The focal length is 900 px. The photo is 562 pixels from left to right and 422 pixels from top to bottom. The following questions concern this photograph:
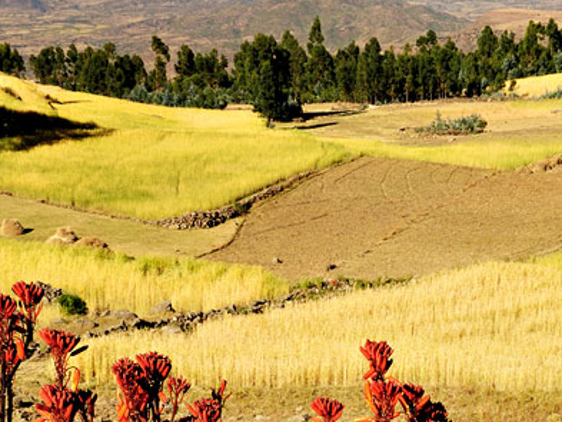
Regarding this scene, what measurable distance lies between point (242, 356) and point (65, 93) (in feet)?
197

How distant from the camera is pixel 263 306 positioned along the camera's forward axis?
80.8ft

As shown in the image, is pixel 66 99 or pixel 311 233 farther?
pixel 66 99

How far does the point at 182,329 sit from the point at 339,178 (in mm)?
23040

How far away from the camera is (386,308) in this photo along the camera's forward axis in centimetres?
2319

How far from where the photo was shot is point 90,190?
40.7m

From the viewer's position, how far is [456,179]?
4259 centimetres

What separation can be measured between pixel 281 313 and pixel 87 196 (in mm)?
19129

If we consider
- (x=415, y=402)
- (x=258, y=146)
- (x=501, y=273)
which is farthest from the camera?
(x=258, y=146)

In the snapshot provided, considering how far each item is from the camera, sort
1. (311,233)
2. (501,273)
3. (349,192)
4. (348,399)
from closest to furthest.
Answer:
(348,399)
(501,273)
(311,233)
(349,192)

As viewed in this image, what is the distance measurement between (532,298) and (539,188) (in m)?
17.5

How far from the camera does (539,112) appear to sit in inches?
2781

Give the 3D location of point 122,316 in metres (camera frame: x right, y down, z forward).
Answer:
(-3.93, 2.71, 23.84)

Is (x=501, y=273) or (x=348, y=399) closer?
(x=348, y=399)

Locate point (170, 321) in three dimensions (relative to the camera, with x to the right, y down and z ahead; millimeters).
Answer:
(-2639, 2735, 22945)

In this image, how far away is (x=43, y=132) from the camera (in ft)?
178

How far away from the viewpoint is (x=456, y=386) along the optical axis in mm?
17166

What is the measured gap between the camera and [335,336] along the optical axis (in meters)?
20.5

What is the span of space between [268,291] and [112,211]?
1397 cm

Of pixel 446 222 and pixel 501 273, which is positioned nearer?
pixel 501 273

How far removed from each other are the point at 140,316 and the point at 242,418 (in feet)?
28.1

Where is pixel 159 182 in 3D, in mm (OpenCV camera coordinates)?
(-5318, -1236, 42566)

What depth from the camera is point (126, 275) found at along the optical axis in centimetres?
2628
